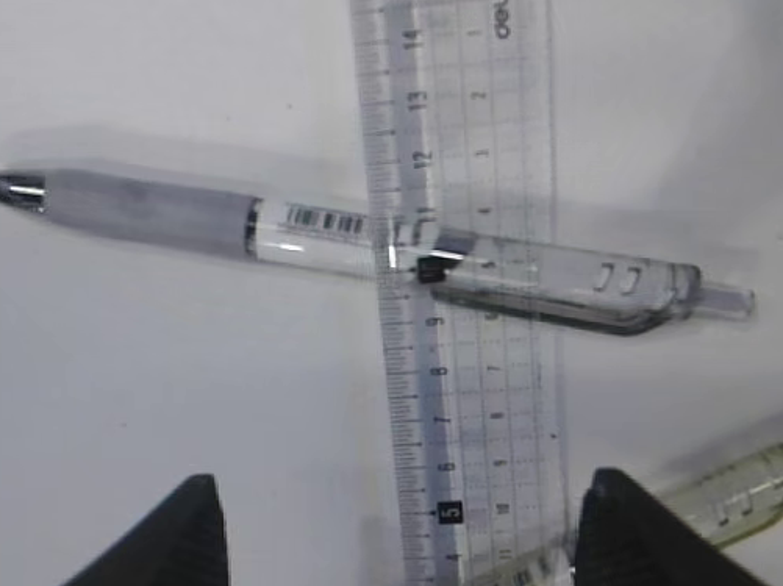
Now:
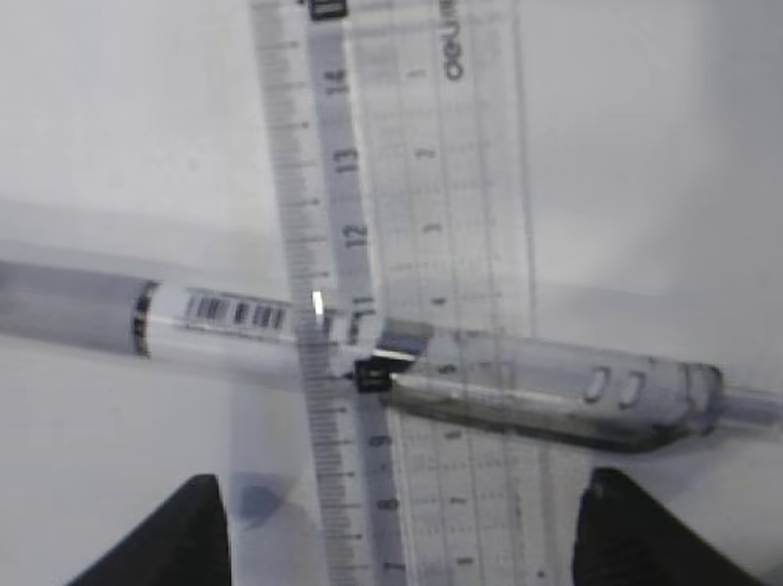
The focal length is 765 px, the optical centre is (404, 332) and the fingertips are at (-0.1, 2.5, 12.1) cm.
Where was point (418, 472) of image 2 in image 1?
[463, 346]
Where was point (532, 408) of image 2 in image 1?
[552, 296]
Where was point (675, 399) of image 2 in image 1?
[663, 289]
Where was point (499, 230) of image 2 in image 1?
[532, 156]
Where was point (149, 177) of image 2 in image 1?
[257, 113]
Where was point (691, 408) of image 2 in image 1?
[675, 296]
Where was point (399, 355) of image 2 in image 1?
[451, 255]
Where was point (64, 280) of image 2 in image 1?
[189, 195]
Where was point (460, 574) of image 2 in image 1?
[492, 425]
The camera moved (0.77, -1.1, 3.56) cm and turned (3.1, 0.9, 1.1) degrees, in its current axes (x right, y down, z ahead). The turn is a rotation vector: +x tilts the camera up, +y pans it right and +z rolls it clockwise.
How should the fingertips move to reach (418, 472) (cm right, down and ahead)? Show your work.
Same point in image 1: (463, 346)
Lens distortion: small
Without the rotation = (463, 346) rotated by (-3.1, -0.9, -1.1) degrees = (452, 386)
Shift in y = 386 - 472 = -86 px
Pixels from centre = 386 - 332 = 54 px
Depth = (focal length · move down - pixels from centre · move ahead) / shift = (765 · (-1.1) - 54 · 3.56) / (-86) = (-841.5 - 192.24) / (-86) = -1033.74 / (-86) = 12.0 cm
Right of the camera = (x - centre x) · depth / focal length = (418 - 404) · 12.0 / 765 = 0.2 cm
Down from the camera = (y - centre y) · depth / focal length = (472 - 332) · 12.0 / 765 = 2.2 cm
From the fingertips = (right, down, depth) - fingertips = (0.2, 2.2, 12.0) - (-0.1, 2.5, 12.1) = (0.3, -0.3, -0.1) cm
Between the fingers? yes
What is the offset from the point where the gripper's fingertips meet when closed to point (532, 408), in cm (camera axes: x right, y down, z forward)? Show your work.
Same point in image 1: (552, 296)
Lens distortion: small
Without the rotation = (552, 296) rotated by (-3.1, -0.9, -1.1) degrees = (539, 335)
Shift in y = 335 - 408 = -73 px
Pixels from centre = 335 - 332 = 3 px
Depth = (focal length · move down - pixels from centre · move ahead) / shift = (765 · (-1.1) - 3 · 3.56) / (-73) = (-841.5 - 10.68) / (-73) = -852.18 / (-73) = 11.7 cm
Right of the camera = (x - centre x) · depth / focal length = (532 - 404) · 11.7 / 765 = 2.0 cm
Down from the camera = (y - centre y) · depth / focal length = (408 - 332) · 11.7 / 765 = 1.2 cm
From the fingertips = (right, down, depth) - fingertips = (2.0, 1.2, 11.7) - (-0.1, 2.5, 12.1) = (2.1, -1.3, -0.4) cm
Between the fingers? maybe
